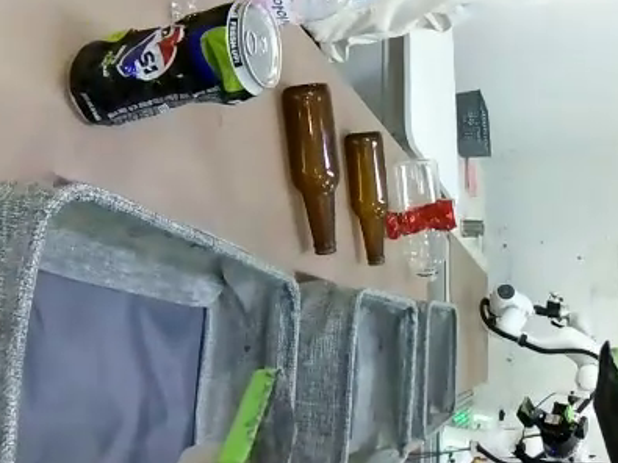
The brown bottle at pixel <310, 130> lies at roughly 24 inches from the camera.
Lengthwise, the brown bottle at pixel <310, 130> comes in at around 8 inches.
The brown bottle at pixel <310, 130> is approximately 2 inches in width.
